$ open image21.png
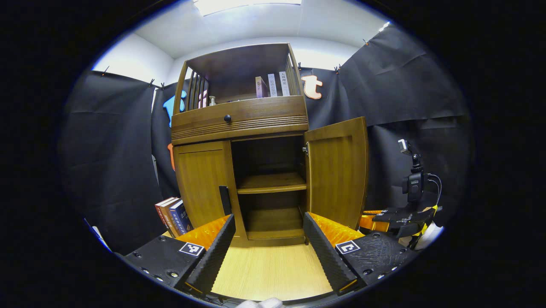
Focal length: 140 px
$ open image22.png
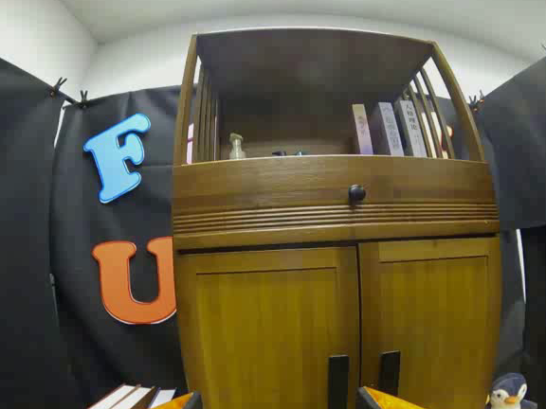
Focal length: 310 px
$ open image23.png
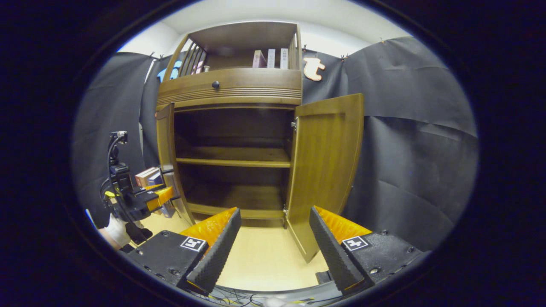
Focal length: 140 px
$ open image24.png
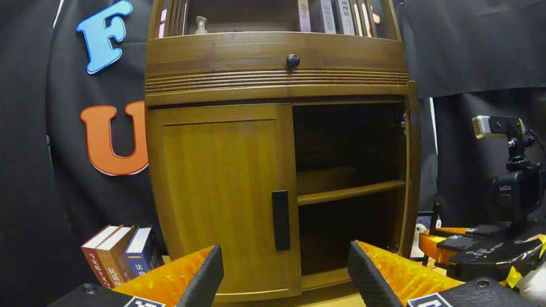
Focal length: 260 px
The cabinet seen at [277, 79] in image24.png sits 43 cm from the camera.
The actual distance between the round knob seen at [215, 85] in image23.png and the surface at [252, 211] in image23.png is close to 61 cm.
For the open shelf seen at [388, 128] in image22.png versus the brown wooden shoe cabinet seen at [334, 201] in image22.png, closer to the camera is the brown wooden shoe cabinet.
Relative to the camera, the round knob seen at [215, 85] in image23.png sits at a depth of 36 cm.
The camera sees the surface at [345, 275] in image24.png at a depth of 57 cm.
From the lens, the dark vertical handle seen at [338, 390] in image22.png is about 35 cm away.
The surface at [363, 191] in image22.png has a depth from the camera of 42 cm.
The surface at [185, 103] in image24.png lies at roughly 41 cm from the camera.
